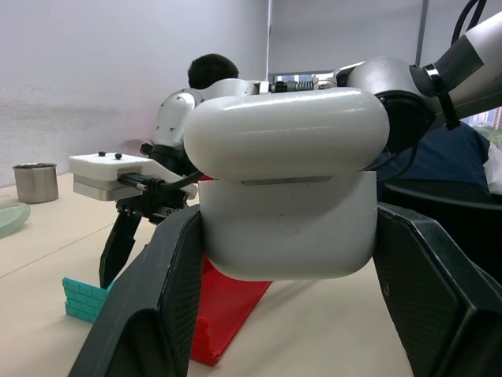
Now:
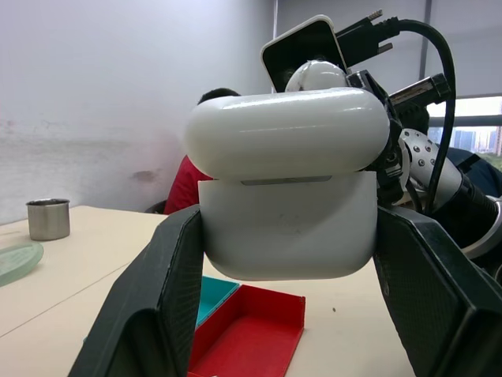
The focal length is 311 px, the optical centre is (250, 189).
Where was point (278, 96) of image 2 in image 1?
on the gripper
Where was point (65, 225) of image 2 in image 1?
[53, 188]
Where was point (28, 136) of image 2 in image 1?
[11, 100]
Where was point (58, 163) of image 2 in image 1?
[45, 129]
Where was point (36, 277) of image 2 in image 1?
[23, 235]
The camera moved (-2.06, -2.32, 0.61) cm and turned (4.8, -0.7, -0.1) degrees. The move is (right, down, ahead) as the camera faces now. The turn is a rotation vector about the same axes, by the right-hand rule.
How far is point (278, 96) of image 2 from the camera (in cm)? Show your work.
Match in image 1: it moves with the camera, so can't triangulate
Estimated depth: about 7.9 cm
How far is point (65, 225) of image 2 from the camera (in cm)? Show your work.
Match in image 1: (53, 188)
Lens distortion: small
Without the rotation = (53, 188) rotated by (-4.8, 0.7, 0.1) degrees = (58, 214)
Disparity in y = 214 - 225 = -11 px
Pixels from centre = 214 - 189 = 25 px
Depth = (focal length * move down - pixels from centre * move ahead) / disparity = (311 * (-2.32) - 25 * 0.61) / (-11) = (-721.52 - 15.25) / (-11) = -736.77 / (-11) = 67.0 cm
